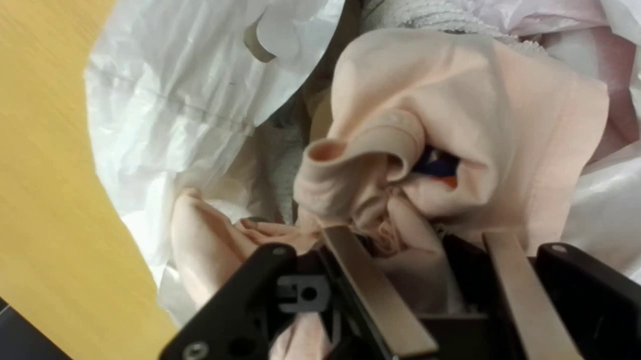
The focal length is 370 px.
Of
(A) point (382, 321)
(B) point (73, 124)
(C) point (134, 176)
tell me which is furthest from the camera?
(B) point (73, 124)

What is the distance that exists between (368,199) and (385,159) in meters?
0.016

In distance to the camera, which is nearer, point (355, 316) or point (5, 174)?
point (355, 316)

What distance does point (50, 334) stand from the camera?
60.3 centimetres

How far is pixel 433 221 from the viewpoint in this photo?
0.137 metres

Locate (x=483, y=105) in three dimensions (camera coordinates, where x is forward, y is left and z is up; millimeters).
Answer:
(124, -54, 26)

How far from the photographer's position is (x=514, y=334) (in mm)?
78

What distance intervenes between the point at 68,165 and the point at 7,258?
10.70 inches

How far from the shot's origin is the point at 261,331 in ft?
0.279

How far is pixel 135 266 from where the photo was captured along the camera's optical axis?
43.1 cm

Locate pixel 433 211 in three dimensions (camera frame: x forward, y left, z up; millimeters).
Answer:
(131, -40, -10)

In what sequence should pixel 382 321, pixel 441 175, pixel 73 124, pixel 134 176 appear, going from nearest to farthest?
pixel 382 321, pixel 441 175, pixel 134 176, pixel 73 124

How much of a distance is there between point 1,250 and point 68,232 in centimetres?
18.1

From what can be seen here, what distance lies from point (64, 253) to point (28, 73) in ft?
0.773

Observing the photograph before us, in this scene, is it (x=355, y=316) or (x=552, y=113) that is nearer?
(x=355, y=316)

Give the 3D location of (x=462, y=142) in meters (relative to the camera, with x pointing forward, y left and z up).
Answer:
(0.123, -0.047, 0.013)

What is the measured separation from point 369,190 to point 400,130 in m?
0.025

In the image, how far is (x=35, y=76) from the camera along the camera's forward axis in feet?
1.173

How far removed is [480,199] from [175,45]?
129mm

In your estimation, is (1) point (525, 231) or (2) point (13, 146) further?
(2) point (13, 146)

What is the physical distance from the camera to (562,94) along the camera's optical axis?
0.133 m

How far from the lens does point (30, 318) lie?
60.2 cm

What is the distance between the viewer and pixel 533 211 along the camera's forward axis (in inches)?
5.50
